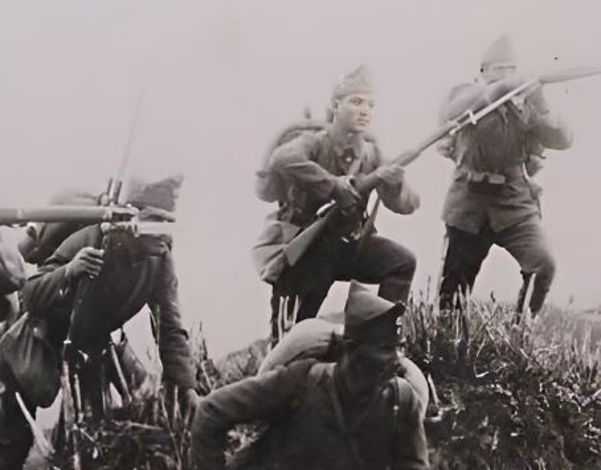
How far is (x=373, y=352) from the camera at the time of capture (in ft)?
12.3

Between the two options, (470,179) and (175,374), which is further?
(470,179)

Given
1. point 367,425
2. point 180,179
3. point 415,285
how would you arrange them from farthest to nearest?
1. point 415,285
2. point 180,179
3. point 367,425

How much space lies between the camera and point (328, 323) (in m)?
4.03

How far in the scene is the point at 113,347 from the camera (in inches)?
184

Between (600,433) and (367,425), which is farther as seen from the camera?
(600,433)

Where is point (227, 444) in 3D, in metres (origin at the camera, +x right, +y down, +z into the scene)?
(-0.22, 0.63, 4.05)

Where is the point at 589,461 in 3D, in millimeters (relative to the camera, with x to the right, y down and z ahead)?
(1178, 926, 5574)

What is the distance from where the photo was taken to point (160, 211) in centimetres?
439

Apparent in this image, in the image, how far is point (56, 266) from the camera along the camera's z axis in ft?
14.6

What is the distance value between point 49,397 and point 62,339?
21 centimetres

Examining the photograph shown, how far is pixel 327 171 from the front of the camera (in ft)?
16.1

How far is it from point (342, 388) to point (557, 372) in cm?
212

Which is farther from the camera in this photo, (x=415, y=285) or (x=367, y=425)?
(x=415, y=285)

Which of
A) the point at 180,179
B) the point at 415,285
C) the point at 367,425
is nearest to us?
the point at 367,425

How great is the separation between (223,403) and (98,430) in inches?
37.1

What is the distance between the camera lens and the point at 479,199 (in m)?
5.59

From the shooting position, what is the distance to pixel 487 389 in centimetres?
544

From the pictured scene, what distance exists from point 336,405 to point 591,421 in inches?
86.7

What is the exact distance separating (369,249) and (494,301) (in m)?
0.97

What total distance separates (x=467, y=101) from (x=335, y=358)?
69.9 inches

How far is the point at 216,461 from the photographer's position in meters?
3.82

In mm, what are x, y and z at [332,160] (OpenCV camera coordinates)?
(114, -264, 4936)
